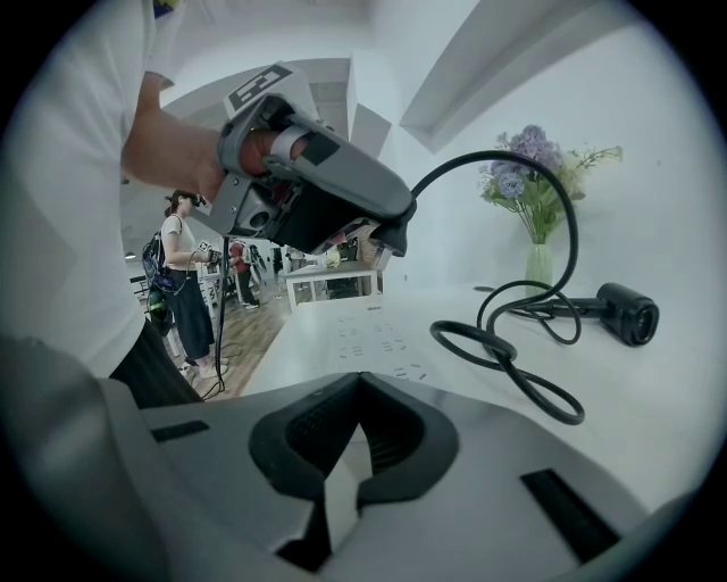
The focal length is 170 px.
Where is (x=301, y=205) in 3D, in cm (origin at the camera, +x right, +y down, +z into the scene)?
(-5.5, -7.3, 13.9)

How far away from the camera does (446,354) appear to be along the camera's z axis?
19.3 centimetres

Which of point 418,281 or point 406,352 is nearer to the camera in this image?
point 406,352

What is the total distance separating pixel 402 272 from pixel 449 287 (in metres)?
0.312

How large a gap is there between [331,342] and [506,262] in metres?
0.550

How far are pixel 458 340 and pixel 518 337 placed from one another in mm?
95

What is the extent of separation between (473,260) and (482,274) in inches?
2.67

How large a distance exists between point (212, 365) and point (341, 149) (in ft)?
6.752

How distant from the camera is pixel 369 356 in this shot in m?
0.207

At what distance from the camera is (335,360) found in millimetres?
203

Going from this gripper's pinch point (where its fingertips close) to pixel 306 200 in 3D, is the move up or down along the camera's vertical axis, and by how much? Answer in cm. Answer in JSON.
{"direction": "up", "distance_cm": 12.9}

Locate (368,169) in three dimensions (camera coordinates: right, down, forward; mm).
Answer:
(3, -71, 91)

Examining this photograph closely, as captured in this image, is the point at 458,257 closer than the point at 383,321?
No

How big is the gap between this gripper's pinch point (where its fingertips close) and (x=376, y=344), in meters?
0.131

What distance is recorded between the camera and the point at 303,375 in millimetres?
179

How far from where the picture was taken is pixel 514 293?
36.5 cm

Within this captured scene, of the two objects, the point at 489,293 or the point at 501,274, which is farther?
the point at 501,274

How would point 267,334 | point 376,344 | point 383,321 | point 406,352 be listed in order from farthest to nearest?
point 267,334 → point 383,321 → point 376,344 → point 406,352

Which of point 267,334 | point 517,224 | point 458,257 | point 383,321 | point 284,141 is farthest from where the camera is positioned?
point 267,334

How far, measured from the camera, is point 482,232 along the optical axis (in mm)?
523

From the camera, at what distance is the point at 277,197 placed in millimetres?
136

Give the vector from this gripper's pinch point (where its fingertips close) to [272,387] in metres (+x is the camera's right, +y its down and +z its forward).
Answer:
(-0.093, 0.056, 0.054)

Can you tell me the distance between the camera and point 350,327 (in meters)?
0.296

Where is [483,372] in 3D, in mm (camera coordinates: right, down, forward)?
(127, 90, 150)

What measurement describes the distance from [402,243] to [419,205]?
757 mm

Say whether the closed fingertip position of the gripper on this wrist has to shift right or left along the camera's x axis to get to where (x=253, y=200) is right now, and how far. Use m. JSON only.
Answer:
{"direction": "left", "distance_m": 0.078}

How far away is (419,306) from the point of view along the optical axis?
1.205 ft
